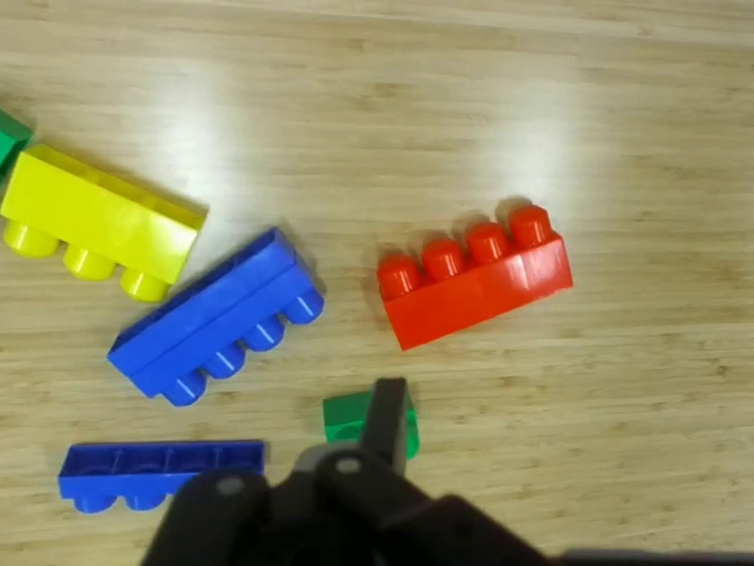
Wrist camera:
> If the goal is to get the blue block at pixel 133,471 nearer the photo's vertical midline, should I tap its left or right side?
A: left
B: right
A
> Nudging the studded blue brick at pixel 181,347 so it sits further from the image's vertical centre line means moving it which way, right or left?
A: left
B: right
A
> Which way, right or left, should the robot turn its wrist to bring the blue block at pixel 133,471 to the middle of the picture?
A: right
B: left
B
